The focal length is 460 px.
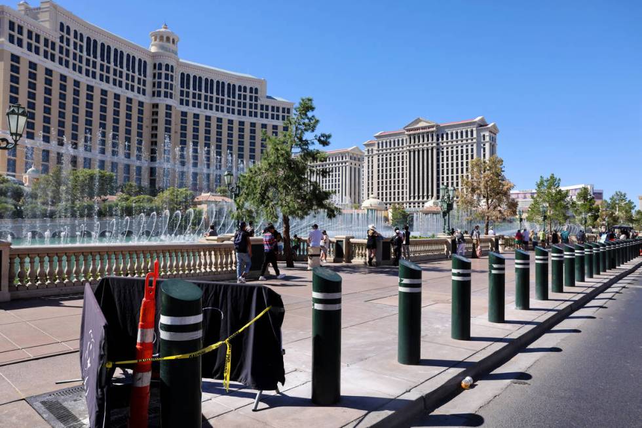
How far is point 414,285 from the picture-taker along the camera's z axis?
5.35 m

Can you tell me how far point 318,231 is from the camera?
16.4 metres

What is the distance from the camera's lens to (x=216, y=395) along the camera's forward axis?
14.3ft

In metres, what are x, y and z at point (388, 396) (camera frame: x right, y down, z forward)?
(0.63, 1.72, 4.36)

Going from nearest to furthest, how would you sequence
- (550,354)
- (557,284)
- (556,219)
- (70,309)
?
(550,354)
(70,309)
(557,284)
(556,219)

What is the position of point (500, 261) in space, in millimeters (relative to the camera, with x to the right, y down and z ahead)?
(2922, 769, 7562)

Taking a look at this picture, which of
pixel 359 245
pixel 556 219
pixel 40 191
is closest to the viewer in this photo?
pixel 359 245

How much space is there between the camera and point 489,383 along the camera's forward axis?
519cm

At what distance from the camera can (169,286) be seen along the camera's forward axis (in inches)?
124

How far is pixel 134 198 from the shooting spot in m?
75.6

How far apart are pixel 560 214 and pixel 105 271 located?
5191 centimetres

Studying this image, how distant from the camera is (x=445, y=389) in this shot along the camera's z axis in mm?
4750

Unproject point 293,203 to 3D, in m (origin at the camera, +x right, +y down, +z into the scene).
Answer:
(-0.96, -0.37, 16.45)

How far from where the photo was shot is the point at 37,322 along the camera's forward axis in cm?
736

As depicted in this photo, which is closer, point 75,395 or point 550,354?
point 75,395

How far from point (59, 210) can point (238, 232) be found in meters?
62.2

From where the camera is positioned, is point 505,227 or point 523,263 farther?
point 505,227

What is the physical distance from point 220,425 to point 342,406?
1.07m

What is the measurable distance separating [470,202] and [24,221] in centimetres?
4946

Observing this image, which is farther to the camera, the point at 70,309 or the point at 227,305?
the point at 70,309

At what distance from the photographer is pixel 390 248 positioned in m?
20.0

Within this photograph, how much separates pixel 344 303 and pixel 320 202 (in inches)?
308

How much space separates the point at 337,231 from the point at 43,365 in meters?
39.5
